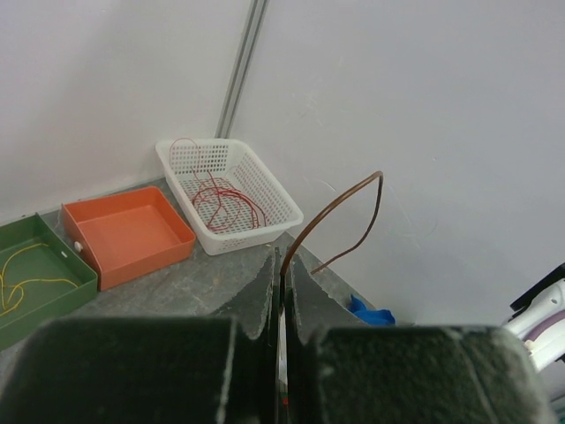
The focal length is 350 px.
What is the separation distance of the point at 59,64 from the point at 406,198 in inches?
27.76

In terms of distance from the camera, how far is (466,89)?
62.3 cm

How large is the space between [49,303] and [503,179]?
2.622ft

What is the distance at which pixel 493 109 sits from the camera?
1.996ft

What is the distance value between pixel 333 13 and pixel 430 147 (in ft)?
1.134

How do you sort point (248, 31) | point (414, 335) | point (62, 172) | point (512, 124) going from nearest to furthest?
point (414, 335)
point (512, 124)
point (62, 172)
point (248, 31)

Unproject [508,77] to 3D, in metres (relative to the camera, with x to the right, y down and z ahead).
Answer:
(0.376, -0.231, 0.580)

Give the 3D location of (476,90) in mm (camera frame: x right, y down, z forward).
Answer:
(339, -221, 616)

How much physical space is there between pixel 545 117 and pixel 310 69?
471 millimetres

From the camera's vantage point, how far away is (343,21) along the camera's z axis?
71.5 centimetres

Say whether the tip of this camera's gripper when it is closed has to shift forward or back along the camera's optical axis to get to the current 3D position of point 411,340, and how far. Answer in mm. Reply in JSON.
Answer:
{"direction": "back", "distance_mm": 117}

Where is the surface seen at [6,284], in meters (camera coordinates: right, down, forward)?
(-0.473, 0.120, 0.577)

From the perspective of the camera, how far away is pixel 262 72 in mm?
875

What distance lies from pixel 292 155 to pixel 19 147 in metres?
0.574

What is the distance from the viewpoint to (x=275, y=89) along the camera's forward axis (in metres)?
0.870

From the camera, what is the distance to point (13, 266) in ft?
1.976

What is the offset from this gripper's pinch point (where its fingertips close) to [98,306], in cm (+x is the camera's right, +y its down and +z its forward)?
(-33.3, 14.7, 45.7)

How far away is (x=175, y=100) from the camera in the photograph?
32.10 inches

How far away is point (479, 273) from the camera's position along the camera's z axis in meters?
0.717

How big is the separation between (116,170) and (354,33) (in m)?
0.615

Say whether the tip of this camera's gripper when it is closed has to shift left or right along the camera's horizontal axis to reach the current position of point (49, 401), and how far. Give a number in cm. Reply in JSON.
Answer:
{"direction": "left", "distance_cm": 1.9}

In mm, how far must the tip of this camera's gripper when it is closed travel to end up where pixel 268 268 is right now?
30

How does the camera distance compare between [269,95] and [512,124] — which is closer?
[512,124]

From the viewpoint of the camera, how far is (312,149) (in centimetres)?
86.4

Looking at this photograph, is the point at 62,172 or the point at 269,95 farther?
the point at 269,95

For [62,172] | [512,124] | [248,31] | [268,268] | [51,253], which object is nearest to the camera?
[268,268]

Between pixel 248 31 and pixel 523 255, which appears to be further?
pixel 248 31
